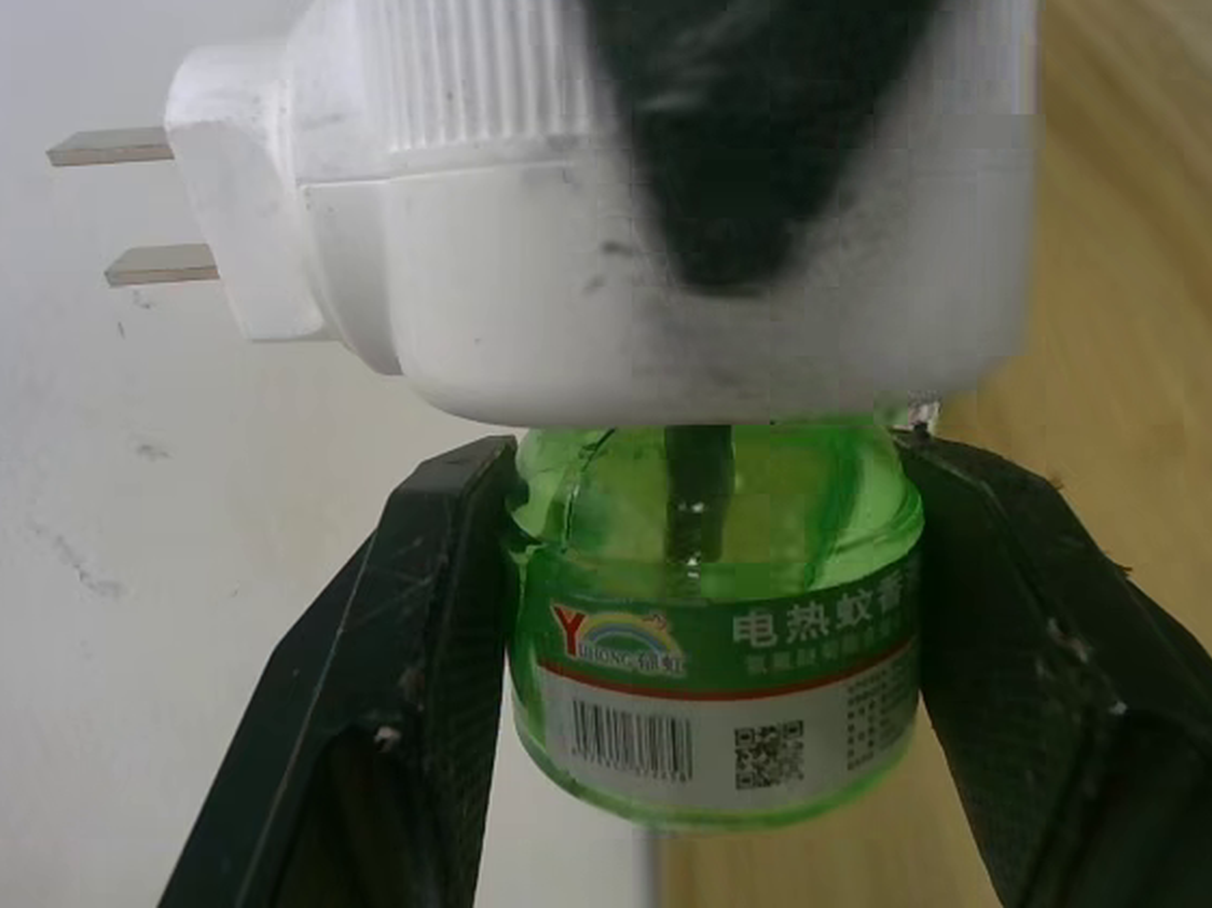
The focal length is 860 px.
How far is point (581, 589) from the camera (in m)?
0.071
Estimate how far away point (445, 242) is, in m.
0.062
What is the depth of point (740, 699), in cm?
6.9
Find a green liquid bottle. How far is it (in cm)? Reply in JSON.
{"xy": [714, 669], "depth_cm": 6.8}
